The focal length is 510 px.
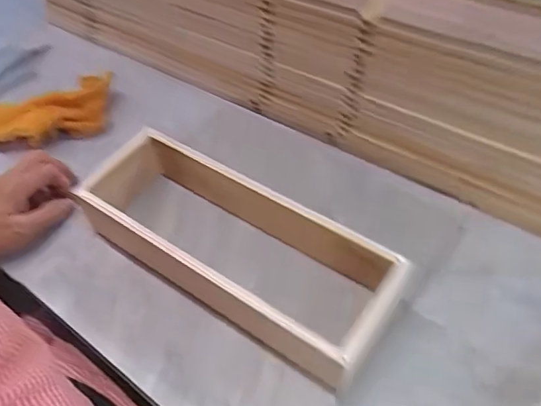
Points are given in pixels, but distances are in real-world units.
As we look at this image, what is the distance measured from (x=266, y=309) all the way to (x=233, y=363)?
70 millimetres

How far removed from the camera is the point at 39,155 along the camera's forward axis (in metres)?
0.52

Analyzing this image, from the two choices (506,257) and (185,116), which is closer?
(506,257)

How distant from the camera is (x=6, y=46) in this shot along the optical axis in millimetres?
717

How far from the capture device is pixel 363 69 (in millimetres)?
469

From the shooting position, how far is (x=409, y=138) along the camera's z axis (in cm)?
49.8

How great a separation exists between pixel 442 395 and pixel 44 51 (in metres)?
0.65

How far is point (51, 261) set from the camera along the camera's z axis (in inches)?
18.54

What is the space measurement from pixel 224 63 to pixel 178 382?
35.2 centimetres

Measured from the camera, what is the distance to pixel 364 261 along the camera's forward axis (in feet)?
1.37

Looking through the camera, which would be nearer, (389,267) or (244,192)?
(389,267)

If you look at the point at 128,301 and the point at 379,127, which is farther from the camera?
the point at 379,127

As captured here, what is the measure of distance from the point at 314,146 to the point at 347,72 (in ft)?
0.39

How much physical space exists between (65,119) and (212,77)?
17.5 cm

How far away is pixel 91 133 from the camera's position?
0.60 meters

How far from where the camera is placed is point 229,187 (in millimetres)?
473

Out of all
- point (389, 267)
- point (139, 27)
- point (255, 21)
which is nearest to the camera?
point (389, 267)

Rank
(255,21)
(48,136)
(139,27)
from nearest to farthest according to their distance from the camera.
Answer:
(255,21), (48,136), (139,27)

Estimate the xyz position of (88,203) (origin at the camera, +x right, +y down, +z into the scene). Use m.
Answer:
(-0.160, 0.000, 0.448)

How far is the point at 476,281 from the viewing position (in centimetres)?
45.9

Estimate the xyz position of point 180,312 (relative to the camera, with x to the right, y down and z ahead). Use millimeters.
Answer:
(-79, 96, 441)

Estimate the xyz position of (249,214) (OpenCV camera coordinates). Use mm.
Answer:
(-19, 11, 483)

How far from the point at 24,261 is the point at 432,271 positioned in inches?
14.70
